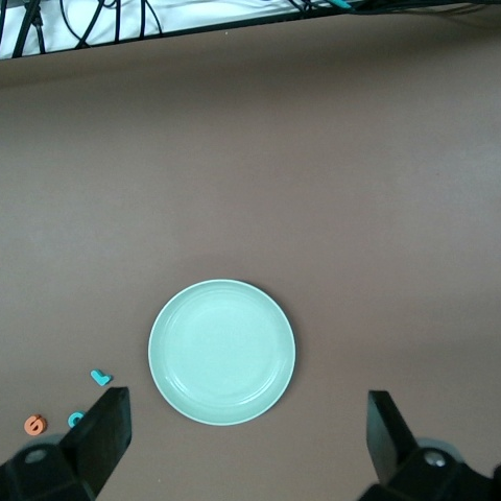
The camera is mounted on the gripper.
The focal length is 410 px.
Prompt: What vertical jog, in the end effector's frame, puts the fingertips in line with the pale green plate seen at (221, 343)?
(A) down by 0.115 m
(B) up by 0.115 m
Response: A

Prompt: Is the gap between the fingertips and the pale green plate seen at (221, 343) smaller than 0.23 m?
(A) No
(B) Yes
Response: A

